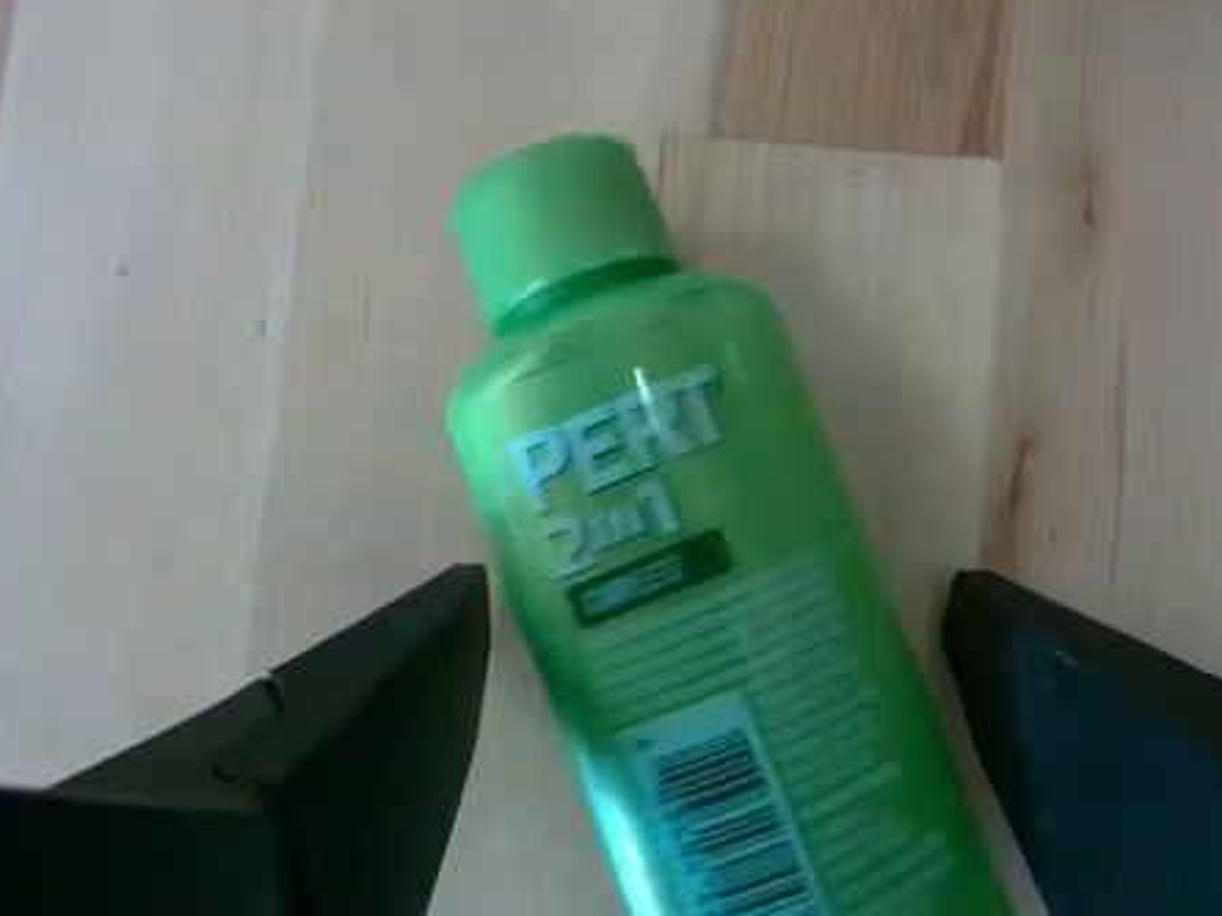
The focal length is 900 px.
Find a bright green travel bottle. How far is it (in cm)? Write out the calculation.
Position in the image: (688, 572)
Edges: (534, 645), (852, 521)
Apparent size = √((852 − 534)² + (645 − 521)²) = 341 px
True size ≈ 3.2 cm
Depth = focal length × true size / apparent size = 900 × 3.2 / 341 = 8.4 cm
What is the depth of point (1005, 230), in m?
0.10
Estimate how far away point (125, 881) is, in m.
0.04
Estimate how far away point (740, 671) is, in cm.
7.8
